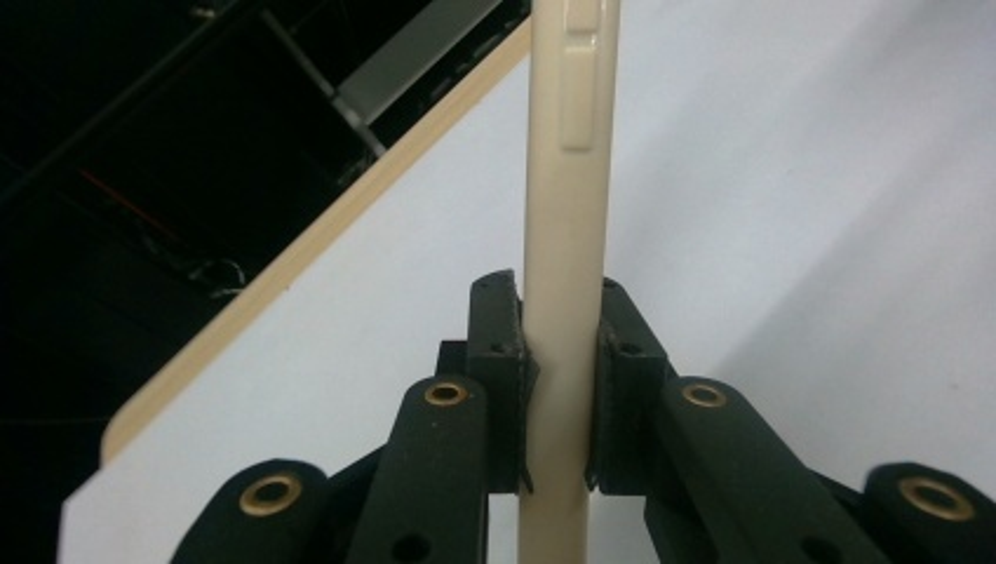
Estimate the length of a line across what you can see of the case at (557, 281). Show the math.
Physical size ≈ 1.2 cm
Opposite edges: (525, 280), (600, 283)
Size in the image = √((600 - 525)² + (283 - 280)²) = 75 px
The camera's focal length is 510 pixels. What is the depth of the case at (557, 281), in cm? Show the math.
Depth = focal length × physical size / size in the image = 510 × 1.2 / 75 = 8.2 cm
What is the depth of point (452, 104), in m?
0.448
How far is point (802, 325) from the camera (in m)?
0.182
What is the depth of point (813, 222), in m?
0.203
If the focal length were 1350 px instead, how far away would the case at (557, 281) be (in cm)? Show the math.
Depth = focal length × physical size / size in the image = 1350 × 1.2 / 75 = 21.6 cm
